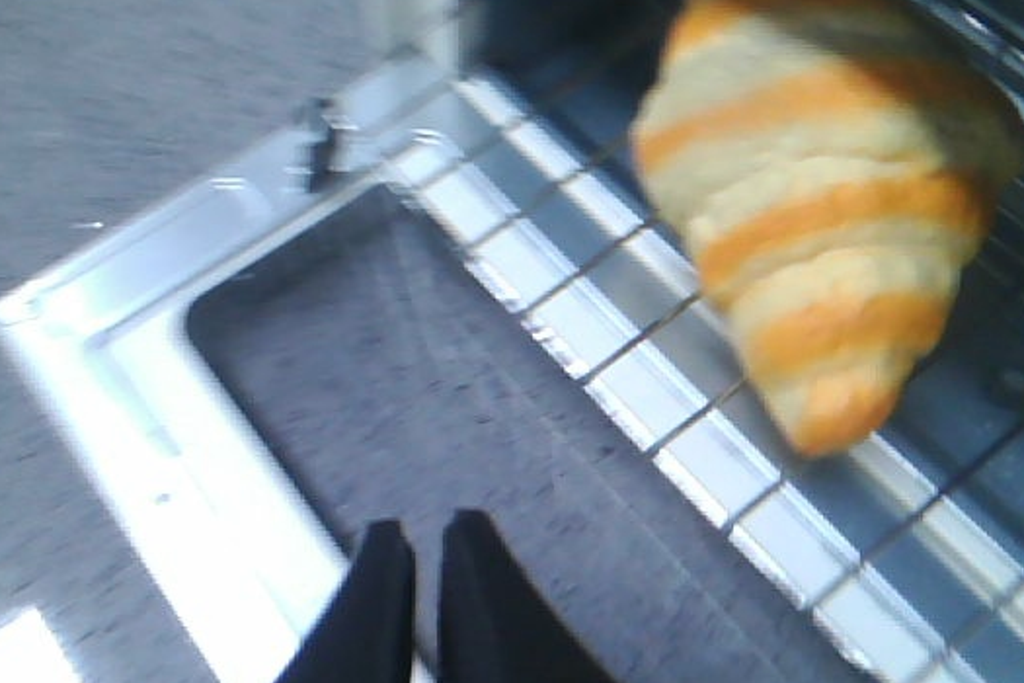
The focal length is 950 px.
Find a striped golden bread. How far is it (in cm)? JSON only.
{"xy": [827, 159], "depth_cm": 20.3}
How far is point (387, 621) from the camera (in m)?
0.087
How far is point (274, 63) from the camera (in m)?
0.386
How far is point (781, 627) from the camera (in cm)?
27.5
